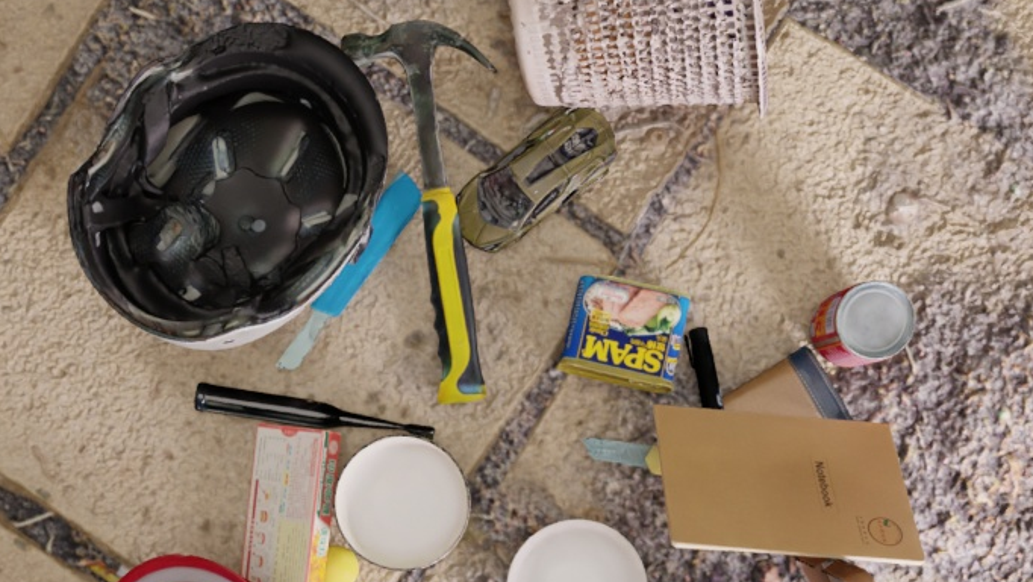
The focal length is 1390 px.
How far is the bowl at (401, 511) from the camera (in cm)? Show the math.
Edge pixels: (334, 502), (469, 502)
True span across the view ≈ 11.7 cm
Span in the image = 469 - 334 = 135 px
Distance = focal length * true span / span in the image = 1390 * 11.7 / 135 = 120.5 cm
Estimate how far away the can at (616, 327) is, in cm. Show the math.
Edge pixels: (569, 320), (681, 346)
True span across the view ≈ 9.9 cm
Span in the image = sqrt((681 - 569)^2 + (346 - 320)^2) = 115 px
Distance = focal length * true span / span in the image = 1390 * 9.9 / 115 = 119.7 cm
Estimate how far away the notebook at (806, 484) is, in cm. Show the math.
Edge pixels: (661, 479), (909, 498)
True span across the view ≈ 20.4 cm
Span in the image = sqrt((909 - 661)^2 + (498 - 479)^2) = 249 px
Distance = focal length * true span / span in the image = 1390 * 20.4 / 249 = 113.9 cm
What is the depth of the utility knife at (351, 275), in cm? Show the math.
Edge pixels: (414, 182), (281, 369)
True span across the view ≈ 20.1 cm
Span in the image = sqrt((414 - 281)^2 + (369 - 182)^2) = 229 px
Distance = focal length * true span / span in the image = 1390 * 20.1 / 229 = 122.0 cm
